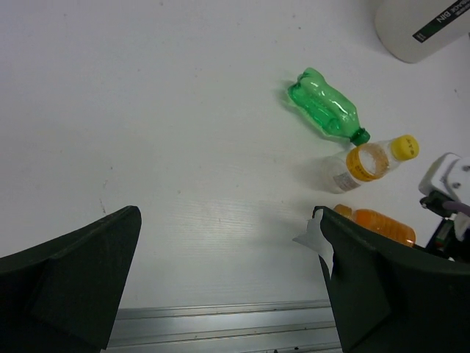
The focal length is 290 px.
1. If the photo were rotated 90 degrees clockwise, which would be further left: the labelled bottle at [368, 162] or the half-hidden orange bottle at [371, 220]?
the half-hidden orange bottle
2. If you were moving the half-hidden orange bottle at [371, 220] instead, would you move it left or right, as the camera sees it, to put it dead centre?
left
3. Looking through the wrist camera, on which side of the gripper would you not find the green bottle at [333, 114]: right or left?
left
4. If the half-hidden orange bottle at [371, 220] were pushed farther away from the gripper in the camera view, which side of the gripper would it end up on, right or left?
right
